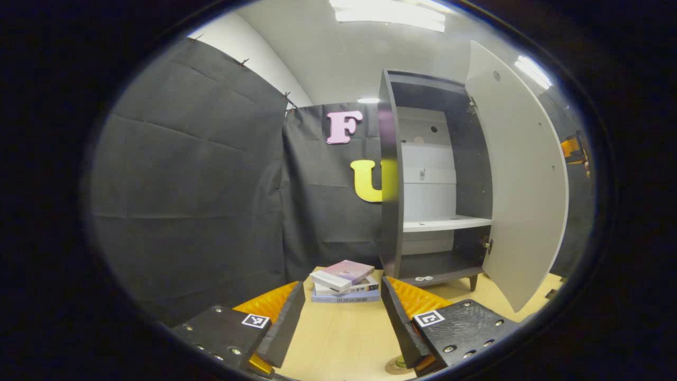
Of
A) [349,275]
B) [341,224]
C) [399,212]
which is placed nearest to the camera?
[399,212]

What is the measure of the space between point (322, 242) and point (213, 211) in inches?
27.06

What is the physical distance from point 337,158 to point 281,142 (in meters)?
0.473

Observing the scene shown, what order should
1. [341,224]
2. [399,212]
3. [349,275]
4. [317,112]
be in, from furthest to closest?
[317,112] > [341,224] > [349,275] > [399,212]

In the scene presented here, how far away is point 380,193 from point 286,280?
0.976 m

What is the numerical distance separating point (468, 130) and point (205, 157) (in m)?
1.199

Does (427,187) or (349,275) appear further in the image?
(427,187)

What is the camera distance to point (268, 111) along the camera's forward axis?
3.461ft

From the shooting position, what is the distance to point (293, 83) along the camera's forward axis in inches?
84.43

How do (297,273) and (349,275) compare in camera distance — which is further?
(297,273)

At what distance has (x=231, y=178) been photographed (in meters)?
0.750

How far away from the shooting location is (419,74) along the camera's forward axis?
1.550 feet

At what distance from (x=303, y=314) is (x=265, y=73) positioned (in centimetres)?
242.2

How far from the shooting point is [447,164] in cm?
71.4

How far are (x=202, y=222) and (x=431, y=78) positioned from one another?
3.992ft

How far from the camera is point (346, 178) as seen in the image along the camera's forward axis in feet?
3.663

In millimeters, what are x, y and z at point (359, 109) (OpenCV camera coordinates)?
(184, -785, 1273)

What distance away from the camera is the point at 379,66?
190.3 centimetres

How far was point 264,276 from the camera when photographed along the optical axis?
0.853 metres

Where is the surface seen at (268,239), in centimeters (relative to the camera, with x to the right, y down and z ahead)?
(-43.5, 34.3, 95.8)

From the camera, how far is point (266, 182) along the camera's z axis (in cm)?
100.5

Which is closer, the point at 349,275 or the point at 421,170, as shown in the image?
the point at 349,275

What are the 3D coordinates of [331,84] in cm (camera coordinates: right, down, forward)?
(-12.7, -221.5, 252.7)
